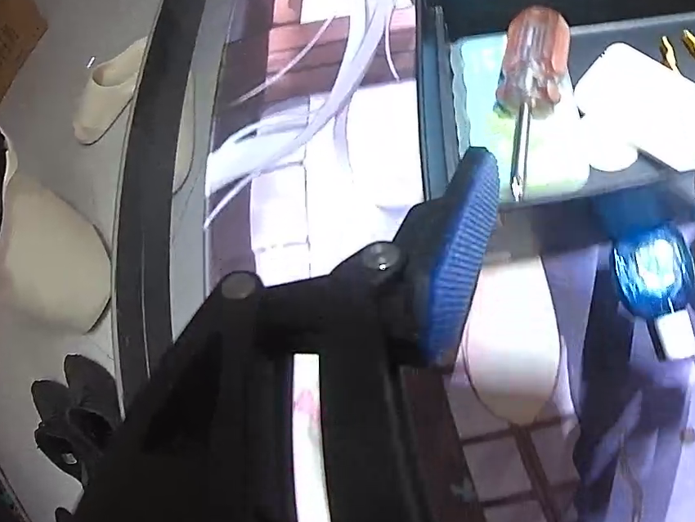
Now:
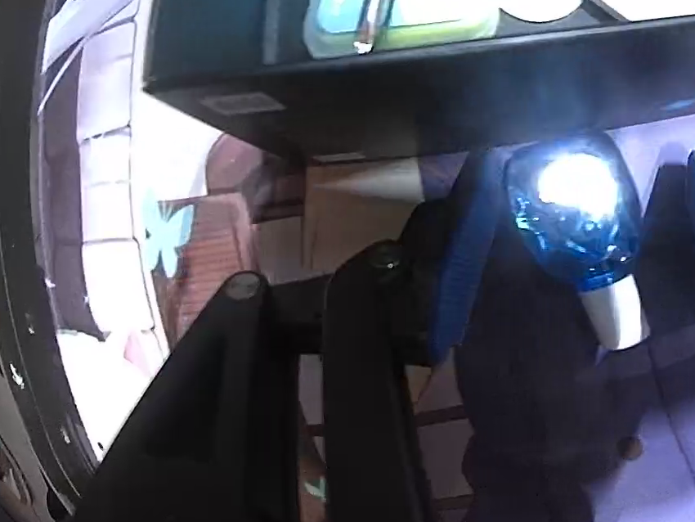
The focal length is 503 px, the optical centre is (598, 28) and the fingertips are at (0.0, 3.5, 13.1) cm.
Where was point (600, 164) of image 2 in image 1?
[671, 242]
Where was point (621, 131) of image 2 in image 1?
[682, 224]
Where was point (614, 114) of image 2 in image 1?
[676, 219]
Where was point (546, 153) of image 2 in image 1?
[641, 241]
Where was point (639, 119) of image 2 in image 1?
[692, 219]
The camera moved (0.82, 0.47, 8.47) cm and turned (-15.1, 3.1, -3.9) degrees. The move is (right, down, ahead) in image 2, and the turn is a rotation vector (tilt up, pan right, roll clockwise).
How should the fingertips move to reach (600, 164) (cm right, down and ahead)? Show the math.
Same point in image 1: (671, 242)
Lens distortion: too large to triangulate
Depth ≈ 11.4 cm
Right of the camera = (x - centre x) × depth / focal length = (600 - 598) × 11.4 / 503 = 0.0 cm
Down from the camera = (y - centre y) × depth / focal length = (164 - 28) × 11.4 / 503 = 3.1 cm
Offset = (right, down, depth) - fingertips = (0.0, 3.1, 11.4) - (0.0, 3.5, 13.1) = (0.0, -0.4, -1.7) cm
Is that point where the fingertips would close? yes
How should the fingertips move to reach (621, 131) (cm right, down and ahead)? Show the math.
Same point in image 1: (682, 224)
Lens distortion: too large to triangulate
Depth ≈ 13.7 cm
Right of the camera = (x - centre x) × depth / focal length = (621 - 598) × 13.7 / 503 = 0.6 cm
Down from the camera = (y - centre y) × depth / focal length = (131 - 28) × 13.7 / 503 = 2.8 cm
Offset = (right, down, depth) - fingertips = (0.6, 2.8, 13.7) - (0.0, 3.5, 13.1) = (0.6, -0.7, 0.6) cm
Is that point where the fingertips would close? maybe
